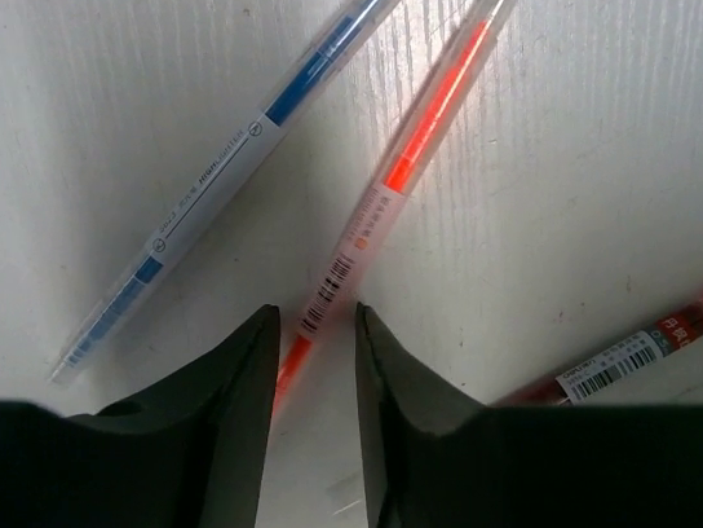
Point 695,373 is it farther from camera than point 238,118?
yes

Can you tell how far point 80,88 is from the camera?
127 mm

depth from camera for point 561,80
132 mm

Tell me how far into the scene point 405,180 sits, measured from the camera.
138 mm

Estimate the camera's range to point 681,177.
142 mm

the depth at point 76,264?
142 mm

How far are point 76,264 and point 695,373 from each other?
193 mm

